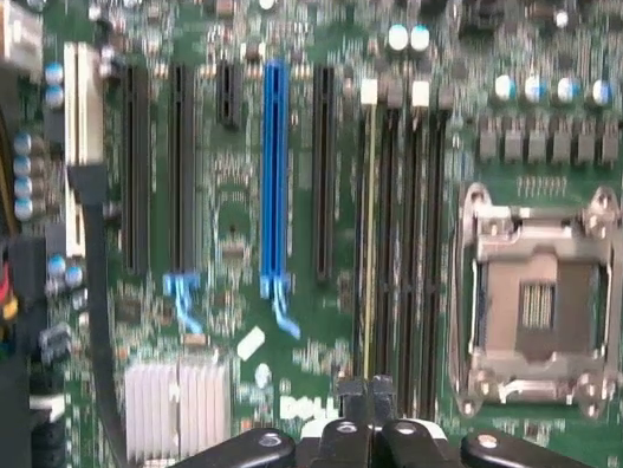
Prompt: Say whether the spot at (20, 267) is located less than 10 cm from the camera that shot this. Reply YES or NO.
Response: NO.

Prompt: please estimate depth for the spot at (47, 169)
Response: 21.1 cm from the camera.

Prompt: Work out how far the spot at (582, 193) is from the camera's viewpoint.
Response: It's 19.8 cm away.

Prompt: does the camera sit more than 45 cm from the spot at (276, 4)
Reply YES or NO.
Response: NO.

Prompt: Where along the depth axis is the spot at (124, 96), counting from the camera?
Response: Around 20.0 cm.

Prompt: Next, the distance between the spot at (276, 4) and the spot at (20, 267).
Response: roughly 15.4 cm

Prompt: I want to know how far the spot at (592, 116) is from the camera.
Response: 19.5 cm or so.

